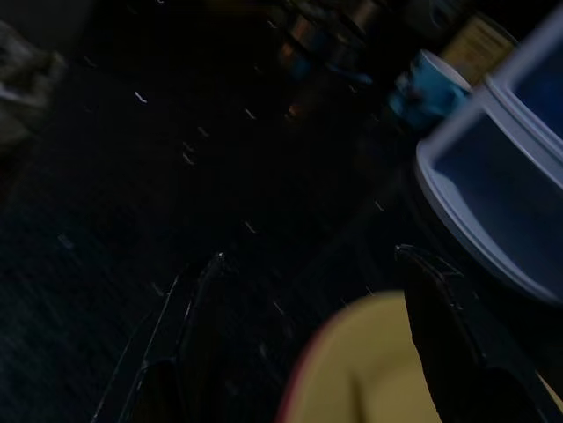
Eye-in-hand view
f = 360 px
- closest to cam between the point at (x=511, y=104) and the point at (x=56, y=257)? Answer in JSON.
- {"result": "point at (x=56, y=257)"}
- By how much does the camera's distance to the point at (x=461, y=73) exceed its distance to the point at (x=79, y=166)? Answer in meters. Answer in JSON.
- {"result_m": 0.295}
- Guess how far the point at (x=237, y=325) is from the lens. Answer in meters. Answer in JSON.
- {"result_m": 0.169}
